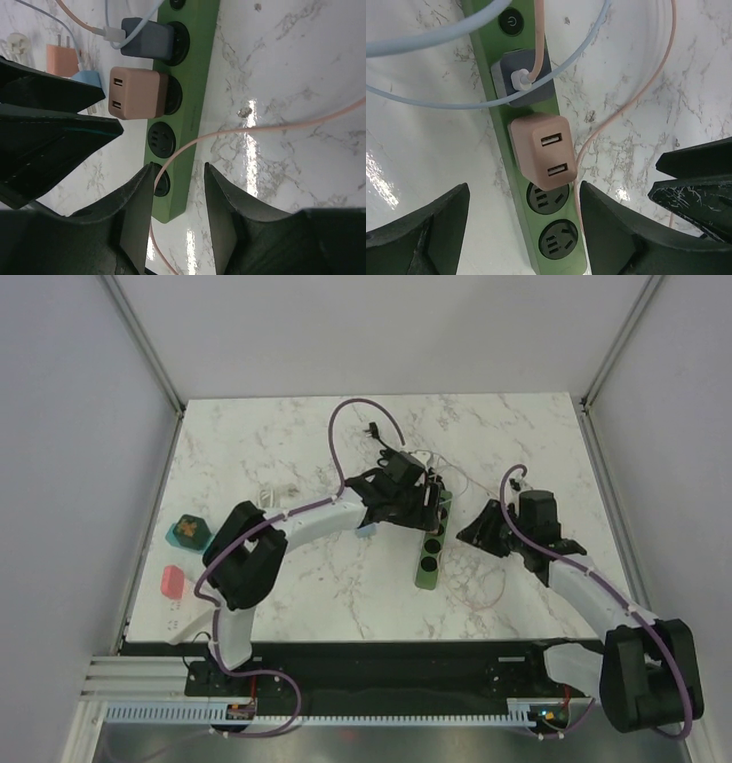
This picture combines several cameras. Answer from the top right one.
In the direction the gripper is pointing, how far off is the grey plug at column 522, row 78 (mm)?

32 millimeters

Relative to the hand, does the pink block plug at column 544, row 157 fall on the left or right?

right

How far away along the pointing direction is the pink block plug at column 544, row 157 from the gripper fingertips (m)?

0.009 meters

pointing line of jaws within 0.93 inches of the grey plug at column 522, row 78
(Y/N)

N

